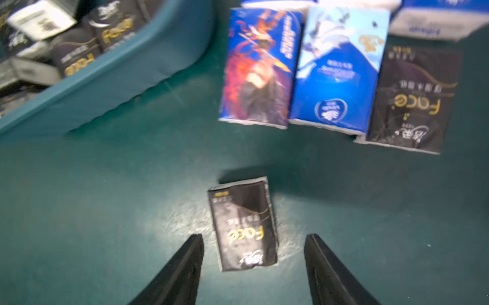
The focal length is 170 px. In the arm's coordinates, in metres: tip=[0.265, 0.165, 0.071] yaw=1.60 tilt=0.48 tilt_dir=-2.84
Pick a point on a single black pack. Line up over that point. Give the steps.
Single black pack: pixel (244, 224)
Spot straight below the gripper: (253, 220)
Offset right in the picture ≈ -0.007 m
Offset up in the picture ≈ -0.004 m
Picture right, in the arm's axes = (cos(yaw), sin(yaw)) = (cos(1.60), sin(1.60)) = (-0.029, 1.000)
Picture up, in the arm's axes = (-sin(yaw), cos(yaw)) = (-1.000, -0.029)
Move = offset right × picture right + offset up × picture up = -0.007 × (-0.029, 1.000) + (-0.004) × (-1.000, -0.029) = (0.004, -0.007) m
Target = tip + move = (0.265, 0.165) + (0.004, -0.007) = (0.269, 0.158) m
Distance to move = √(0.004² + (-0.007)²) = 0.008 m
Lined up already (within 0.02 m)? 0.008 < 0.02, so yes
